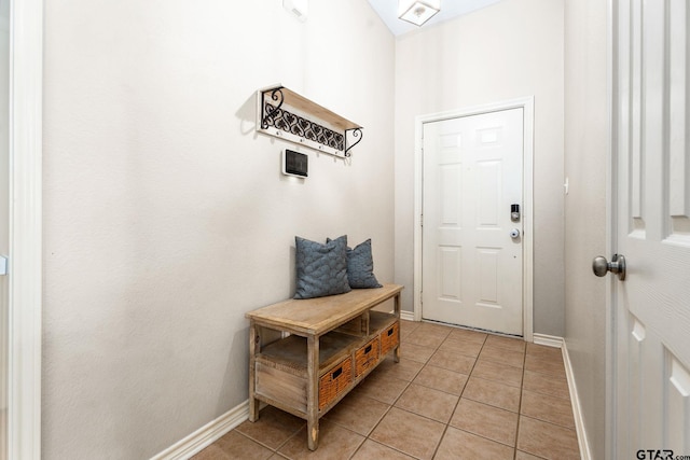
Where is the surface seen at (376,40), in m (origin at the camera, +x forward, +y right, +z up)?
(2.97, 0.31, 1.87)

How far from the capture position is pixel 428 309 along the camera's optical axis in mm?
3170

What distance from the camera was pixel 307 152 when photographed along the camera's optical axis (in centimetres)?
208

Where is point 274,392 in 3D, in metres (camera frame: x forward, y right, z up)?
(1.51, -0.35, -0.81)

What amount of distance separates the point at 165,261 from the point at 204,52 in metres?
0.99

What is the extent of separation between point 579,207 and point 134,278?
2.10m

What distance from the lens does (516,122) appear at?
2.73 m

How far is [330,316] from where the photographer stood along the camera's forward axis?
61.1 inches

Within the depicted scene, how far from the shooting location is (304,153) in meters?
2.04

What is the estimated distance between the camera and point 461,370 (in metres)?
2.16

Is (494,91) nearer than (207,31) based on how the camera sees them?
No

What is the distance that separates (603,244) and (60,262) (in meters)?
1.82

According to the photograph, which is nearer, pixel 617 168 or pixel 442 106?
pixel 617 168

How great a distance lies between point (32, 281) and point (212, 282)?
63 cm

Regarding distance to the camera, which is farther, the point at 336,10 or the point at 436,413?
the point at 336,10

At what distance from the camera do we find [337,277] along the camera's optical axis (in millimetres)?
1961

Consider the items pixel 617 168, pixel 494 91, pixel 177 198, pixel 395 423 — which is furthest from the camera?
pixel 494 91

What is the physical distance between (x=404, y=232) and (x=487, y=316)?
1.15 metres

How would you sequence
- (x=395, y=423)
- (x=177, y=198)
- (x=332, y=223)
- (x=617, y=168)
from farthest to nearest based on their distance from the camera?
(x=332, y=223) > (x=395, y=423) > (x=177, y=198) > (x=617, y=168)

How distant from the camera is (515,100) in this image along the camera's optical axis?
2713mm

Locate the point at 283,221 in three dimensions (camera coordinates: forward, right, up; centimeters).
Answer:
(188, -39, 5)

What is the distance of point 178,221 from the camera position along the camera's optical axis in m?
1.33

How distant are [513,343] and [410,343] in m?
0.91
